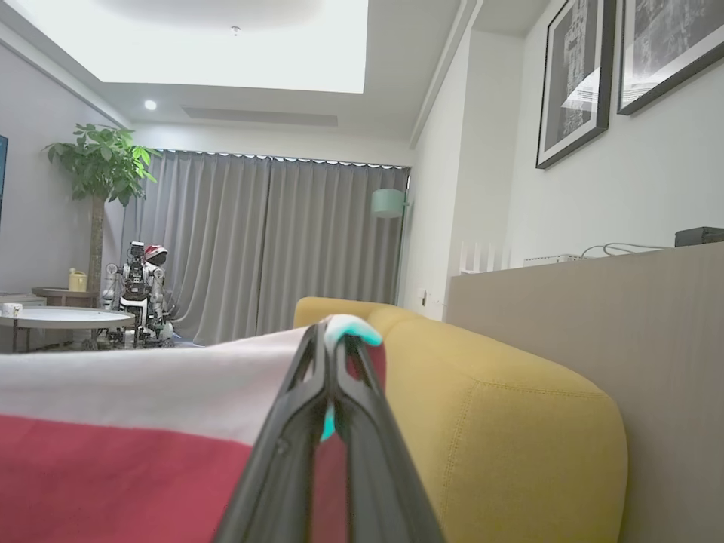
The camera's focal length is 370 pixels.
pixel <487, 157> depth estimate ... 1.823 m
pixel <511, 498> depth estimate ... 0.543 m
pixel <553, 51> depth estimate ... 1.530 m
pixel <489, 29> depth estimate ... 1.859 m
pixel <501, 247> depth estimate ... 1.795 m
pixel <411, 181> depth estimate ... 3.447 m
